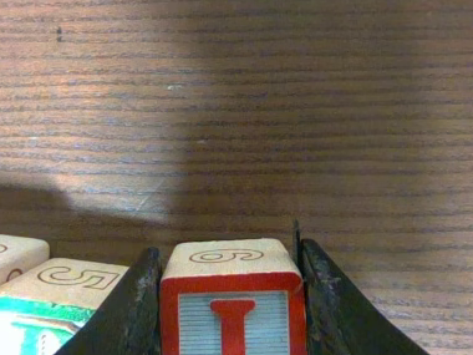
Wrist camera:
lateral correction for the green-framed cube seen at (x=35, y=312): left
